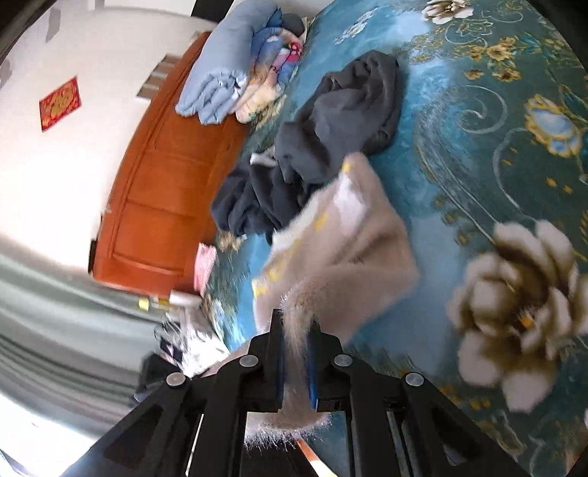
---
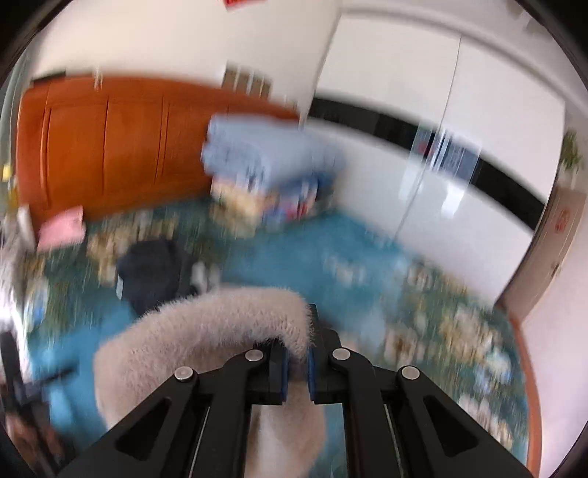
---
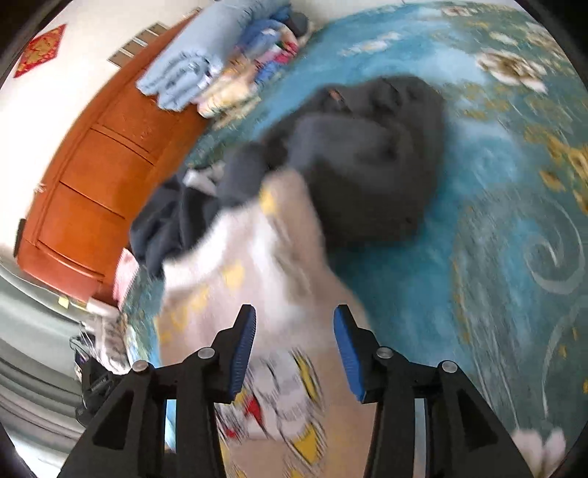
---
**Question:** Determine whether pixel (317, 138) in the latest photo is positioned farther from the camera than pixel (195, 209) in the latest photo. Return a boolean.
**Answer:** False

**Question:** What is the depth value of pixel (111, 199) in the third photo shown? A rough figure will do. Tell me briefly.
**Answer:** Somewhere near 67 cm.

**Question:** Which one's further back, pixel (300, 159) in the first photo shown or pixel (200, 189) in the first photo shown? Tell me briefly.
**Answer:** Farther: pixel (200, 189) in the first photo shown

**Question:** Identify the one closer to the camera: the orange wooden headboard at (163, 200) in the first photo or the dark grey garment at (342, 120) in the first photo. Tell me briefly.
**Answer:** The dark grey garment is in front.

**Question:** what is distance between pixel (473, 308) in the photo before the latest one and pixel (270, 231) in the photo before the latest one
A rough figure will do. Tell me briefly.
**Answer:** It's about 116 cm.

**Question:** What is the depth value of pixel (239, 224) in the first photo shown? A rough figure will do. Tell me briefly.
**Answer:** The depth is 57 cm.

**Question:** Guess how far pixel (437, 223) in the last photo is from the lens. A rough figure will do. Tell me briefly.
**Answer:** About 18 cm.

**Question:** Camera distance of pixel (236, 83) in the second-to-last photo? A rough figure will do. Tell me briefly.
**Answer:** Roughly 102 cm.

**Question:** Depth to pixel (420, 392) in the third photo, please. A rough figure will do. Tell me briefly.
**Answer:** Roughly 6 cm.

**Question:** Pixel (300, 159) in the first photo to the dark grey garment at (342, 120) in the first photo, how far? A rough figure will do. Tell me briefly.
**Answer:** ~12 cm

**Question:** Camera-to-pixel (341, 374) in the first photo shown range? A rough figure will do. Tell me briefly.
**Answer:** 7 cm from the camera.

